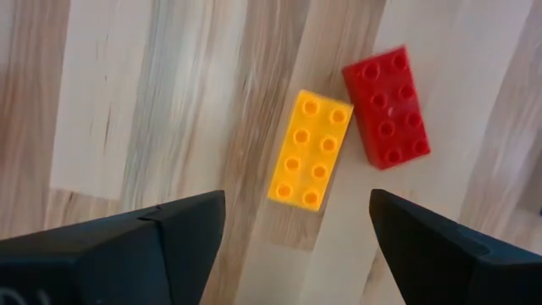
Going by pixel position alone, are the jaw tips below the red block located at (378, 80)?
Yes.

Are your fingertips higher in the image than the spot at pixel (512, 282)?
Yes.

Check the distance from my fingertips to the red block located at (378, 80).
0.086 meters.

